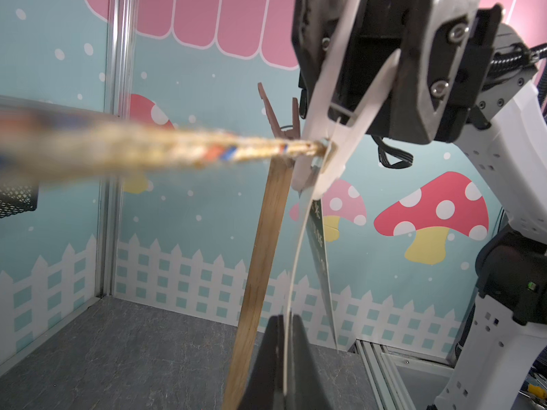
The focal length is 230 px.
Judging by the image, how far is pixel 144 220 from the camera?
63.4 centimetres

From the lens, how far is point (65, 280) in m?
0.554

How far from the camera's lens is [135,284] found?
0.682 meters

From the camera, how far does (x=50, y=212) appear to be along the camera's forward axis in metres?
0.484

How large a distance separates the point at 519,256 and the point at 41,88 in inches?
30.20

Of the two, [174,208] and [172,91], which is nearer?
[172,91]

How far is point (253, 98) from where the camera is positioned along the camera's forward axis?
54.3cm

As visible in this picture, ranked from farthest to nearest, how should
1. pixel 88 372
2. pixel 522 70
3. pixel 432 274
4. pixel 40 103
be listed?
pixel 432 274 → pixel 88 372 → pixel 40 103 → pixel 522 70

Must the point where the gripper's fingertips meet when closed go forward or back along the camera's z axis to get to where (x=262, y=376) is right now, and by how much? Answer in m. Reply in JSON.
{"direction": "back", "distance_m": 0.033}

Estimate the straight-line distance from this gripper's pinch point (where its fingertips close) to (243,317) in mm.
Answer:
240

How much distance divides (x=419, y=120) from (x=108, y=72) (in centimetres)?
66.2

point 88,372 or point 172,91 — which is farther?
point 172,91

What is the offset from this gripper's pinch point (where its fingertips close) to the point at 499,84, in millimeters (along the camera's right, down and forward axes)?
(188, -144, 87)

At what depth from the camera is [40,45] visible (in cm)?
39.9

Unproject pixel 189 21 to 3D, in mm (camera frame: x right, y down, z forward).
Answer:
(-189, -390, 517)

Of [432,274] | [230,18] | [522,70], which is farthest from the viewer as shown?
[432,274]

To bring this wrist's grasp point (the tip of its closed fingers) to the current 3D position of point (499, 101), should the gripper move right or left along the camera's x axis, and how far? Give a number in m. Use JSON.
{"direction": "right", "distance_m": 0.197}

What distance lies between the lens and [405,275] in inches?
24.25

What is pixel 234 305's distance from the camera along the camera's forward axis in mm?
675

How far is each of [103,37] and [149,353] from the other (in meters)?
0.648

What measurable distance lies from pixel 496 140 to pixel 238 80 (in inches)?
19.36

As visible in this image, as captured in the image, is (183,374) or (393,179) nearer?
(183,374)

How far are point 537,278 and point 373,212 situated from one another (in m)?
0.342

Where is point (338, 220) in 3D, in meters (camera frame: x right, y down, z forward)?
(0.171, 0.038, 0.595)

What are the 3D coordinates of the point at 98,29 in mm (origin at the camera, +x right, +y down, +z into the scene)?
(-368, -347, 489)

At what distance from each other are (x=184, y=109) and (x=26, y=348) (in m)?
0.565

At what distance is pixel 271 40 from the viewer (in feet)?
1.679
